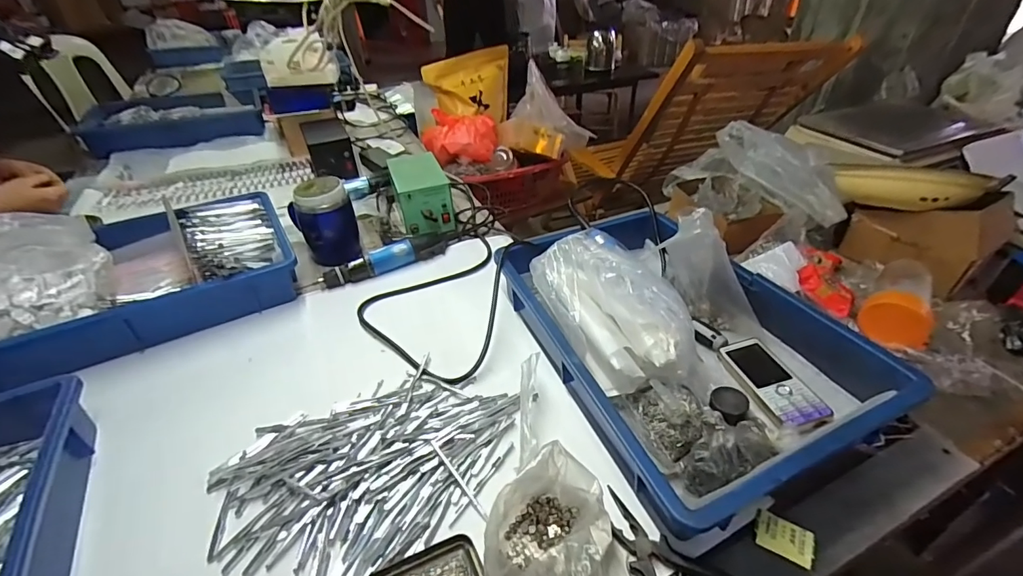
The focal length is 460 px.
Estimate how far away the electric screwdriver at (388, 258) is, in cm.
74.6
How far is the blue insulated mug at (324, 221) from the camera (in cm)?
77.3
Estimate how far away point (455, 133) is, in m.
1.007
